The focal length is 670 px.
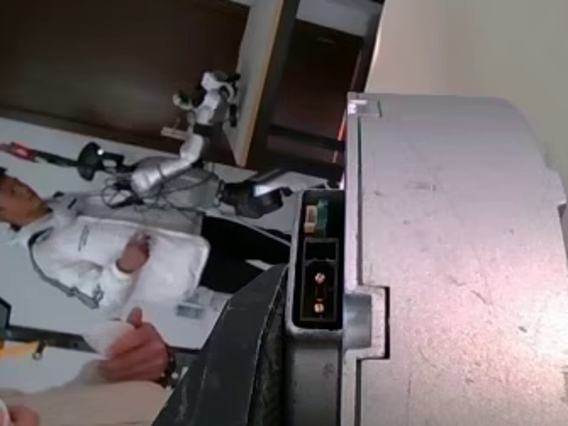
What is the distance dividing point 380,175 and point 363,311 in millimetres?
19

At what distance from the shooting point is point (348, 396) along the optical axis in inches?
2.76

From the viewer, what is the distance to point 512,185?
3.19 inches

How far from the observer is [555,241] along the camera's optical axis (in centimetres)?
7.5

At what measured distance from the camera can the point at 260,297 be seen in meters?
0.086

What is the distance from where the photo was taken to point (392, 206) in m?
0.079

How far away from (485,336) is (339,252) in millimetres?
24

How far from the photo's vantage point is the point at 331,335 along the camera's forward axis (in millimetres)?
80

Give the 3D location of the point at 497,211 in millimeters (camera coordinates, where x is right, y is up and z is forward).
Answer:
(25, 0, 78)

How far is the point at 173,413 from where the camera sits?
2.76 inches

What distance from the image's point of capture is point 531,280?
0.239 ft

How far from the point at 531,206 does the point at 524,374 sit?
2.1cm

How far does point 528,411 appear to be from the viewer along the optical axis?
2.68 inches

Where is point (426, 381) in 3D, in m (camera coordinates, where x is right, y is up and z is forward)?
(0.015, -0.017, 0.069)

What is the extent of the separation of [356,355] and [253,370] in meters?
0.011

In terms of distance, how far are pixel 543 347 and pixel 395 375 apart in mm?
16

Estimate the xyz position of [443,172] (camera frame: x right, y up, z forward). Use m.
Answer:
(0.020, 0.005, 0.083)
